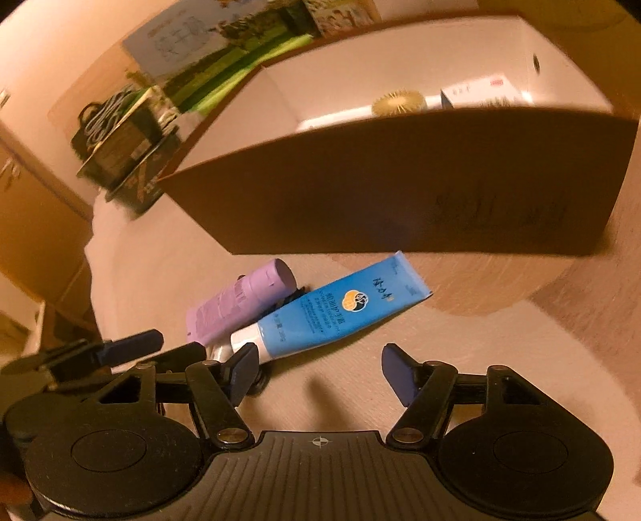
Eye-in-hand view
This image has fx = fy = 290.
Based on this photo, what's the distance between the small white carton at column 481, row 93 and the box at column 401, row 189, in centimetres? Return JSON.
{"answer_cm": 11.8}
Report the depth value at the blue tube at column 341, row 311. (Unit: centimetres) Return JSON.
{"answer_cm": 20.4}
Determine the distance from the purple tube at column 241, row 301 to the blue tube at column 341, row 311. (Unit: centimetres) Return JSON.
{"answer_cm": 7.1}
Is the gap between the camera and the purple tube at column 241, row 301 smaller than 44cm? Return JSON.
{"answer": true}
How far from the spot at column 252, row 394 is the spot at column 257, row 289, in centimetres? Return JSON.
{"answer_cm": 8.5}
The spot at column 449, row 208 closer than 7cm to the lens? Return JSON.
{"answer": false}
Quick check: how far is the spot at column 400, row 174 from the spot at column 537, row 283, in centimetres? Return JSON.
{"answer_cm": 12.1}
